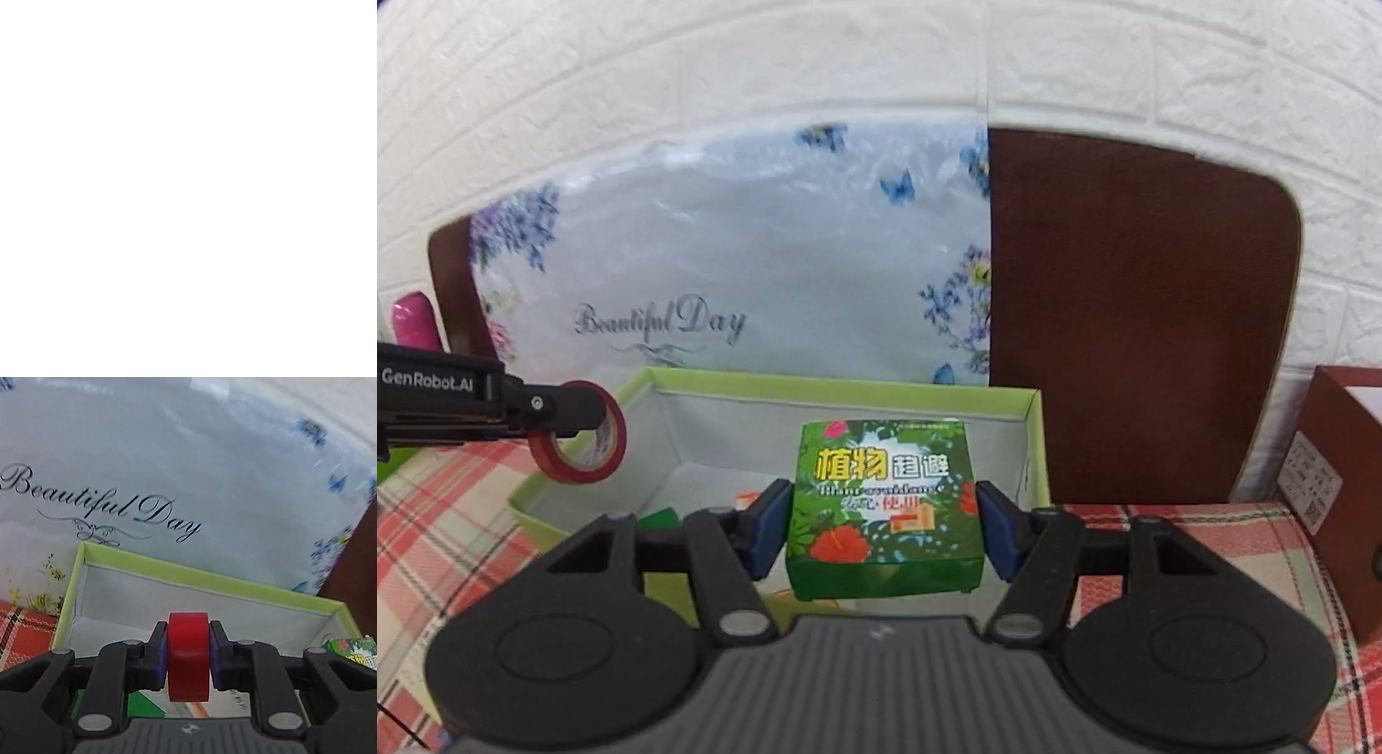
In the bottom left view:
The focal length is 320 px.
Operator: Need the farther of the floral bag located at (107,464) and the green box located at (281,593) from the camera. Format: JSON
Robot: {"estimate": "green box"}
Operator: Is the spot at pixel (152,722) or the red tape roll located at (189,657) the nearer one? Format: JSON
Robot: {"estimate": "spot at pixel (152,722)"}
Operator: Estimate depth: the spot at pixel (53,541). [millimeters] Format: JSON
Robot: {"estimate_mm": 263}
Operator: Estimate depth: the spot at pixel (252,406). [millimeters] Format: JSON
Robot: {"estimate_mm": 217}
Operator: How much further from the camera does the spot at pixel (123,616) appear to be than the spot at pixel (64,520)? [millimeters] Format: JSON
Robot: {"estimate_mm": 54}
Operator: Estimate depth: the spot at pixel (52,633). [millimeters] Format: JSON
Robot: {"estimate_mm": 283}
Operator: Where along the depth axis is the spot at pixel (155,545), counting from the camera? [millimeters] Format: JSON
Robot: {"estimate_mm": 275}
